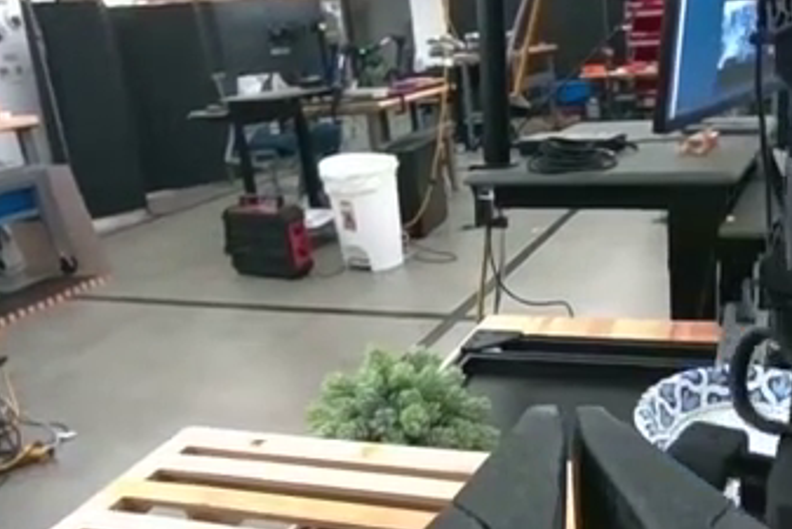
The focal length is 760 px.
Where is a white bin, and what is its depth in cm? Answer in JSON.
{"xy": [363, 210], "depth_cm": 441.1}
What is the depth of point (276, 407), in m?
2.878
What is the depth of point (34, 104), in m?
4.981
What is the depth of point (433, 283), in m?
4.065
